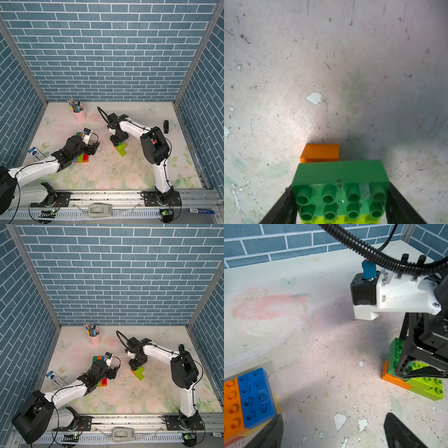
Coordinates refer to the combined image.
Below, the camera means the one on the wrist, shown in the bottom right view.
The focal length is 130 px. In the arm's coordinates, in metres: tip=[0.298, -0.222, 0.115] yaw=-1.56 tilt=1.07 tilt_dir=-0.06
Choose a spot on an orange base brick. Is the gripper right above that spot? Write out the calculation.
Orange base brick: at (392, 377)
Going straight down, the gripper lands at: (325, 424)
Gap right in the image ≈ 0.109 m
Gap up in the image ≈ 0.063 m
Image right, in the arm's axes = (cos(yaw), sin(yaw)) = (cos(-1.56), sin(-1.56)) = (0.011, -1.000)
Image up, in the arm's axes = (-sin(yaw), cos(yaw)) = (1.000, 0.011)
Move = gap right × image right + gap up × image up = 0.109 × (0.011, -1.000) + 0.063 × (1.000, 0.011) = (0.064, -0.108) m
New position = tip + move = (0.298, -0.222) + (0.064, -0.108) = (0.362, -0.330) m
Distance to move = √(0.064² + (-0.108)²) = 0.126 m
Lined up (within 0.02 m)? 0.126 ≥ 0.02, so no
